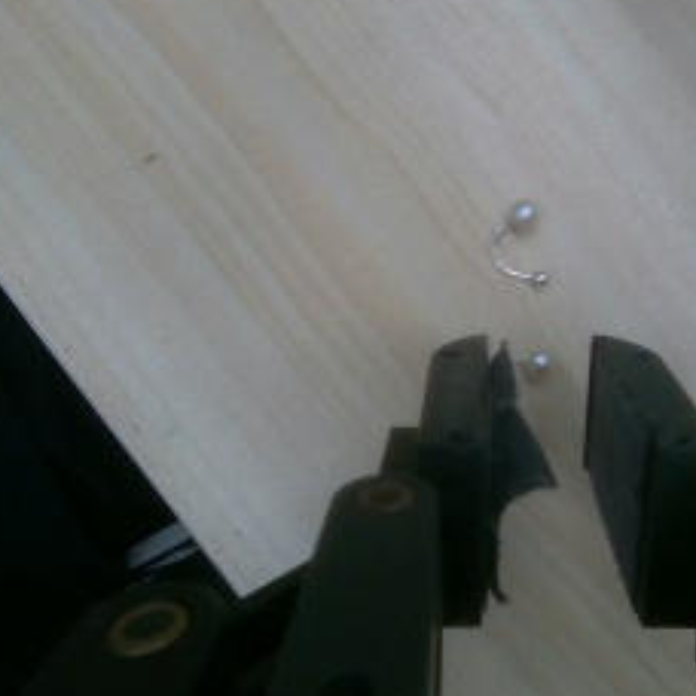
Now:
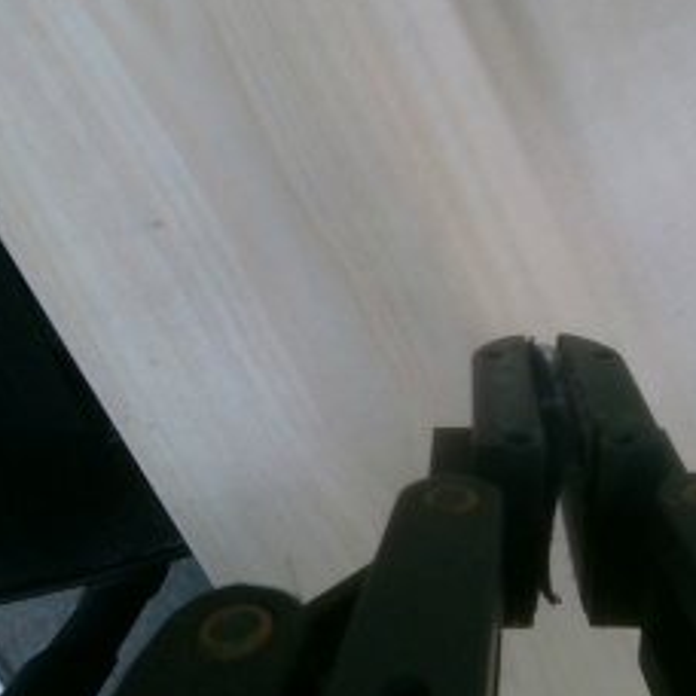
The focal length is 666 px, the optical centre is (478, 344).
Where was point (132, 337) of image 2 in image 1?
[134, 313]
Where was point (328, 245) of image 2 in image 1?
[369, 135]
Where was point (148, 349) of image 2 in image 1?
[155, 325]
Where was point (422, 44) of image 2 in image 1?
out of view
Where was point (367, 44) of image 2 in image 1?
out of view
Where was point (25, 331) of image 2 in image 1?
[16, 434]
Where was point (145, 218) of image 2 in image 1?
[133, 153]
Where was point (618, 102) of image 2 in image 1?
out of view
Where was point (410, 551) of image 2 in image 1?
on the gripper
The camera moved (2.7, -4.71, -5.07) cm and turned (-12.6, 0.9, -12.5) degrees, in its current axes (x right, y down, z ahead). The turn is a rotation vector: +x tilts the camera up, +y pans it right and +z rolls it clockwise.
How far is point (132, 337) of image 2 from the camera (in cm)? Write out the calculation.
Match in image 1: (134, 313)
Lens distortion: small
With the camera's turn undone = (134, 313) rotated by (12.6, -0.9, 12.5) degrees = (136, 82)
Parallax in y = 82 - 337 = -255 px
Pixels from centre = 82 - 344 = -262 px
Depth = (focal length × move down - pixels from centre × move ahead) / parallax = (666 × (-4.71) - (-262) × (-5.07)) / (-255) = (-3136.86 - 1328.34) / (-255) = -4465.2 / (-255) = 17.5 cm
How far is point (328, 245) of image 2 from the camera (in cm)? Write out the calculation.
Match in image 1: (369, 135)
Lens distortion: small
With the camera's turn undone = (369, 135) rotated by (12.6, -0.9, 12.5) degrees = (416, -63)
Parallax in y = -63 - 245 = -308 px
Pixels from centre = -63 - 344 = -407 px
Depth = (focal length × move down - pixels from centre × move ahead) / parallax = (666 × (-4.71) - (-407) × (-5.07)) / (-308) = (-3136.86 - 2063.49) / (-308) = -5200.35 / (-308) = 16.9 cm
